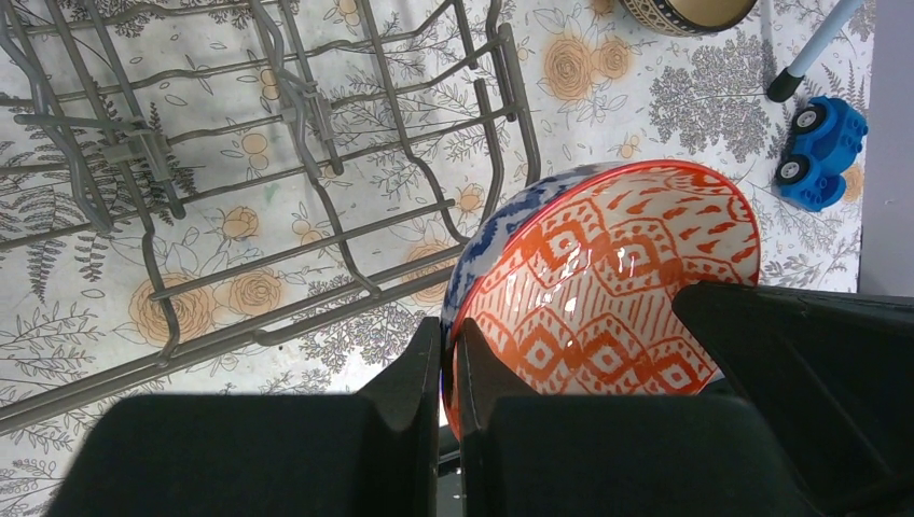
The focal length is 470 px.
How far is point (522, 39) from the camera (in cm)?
30.6
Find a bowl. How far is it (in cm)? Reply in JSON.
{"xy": [604, 237], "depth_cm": 18.1}
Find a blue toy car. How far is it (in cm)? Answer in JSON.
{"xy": [829, 128], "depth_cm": 39.9}
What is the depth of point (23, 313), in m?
0.220
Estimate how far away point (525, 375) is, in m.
0.188
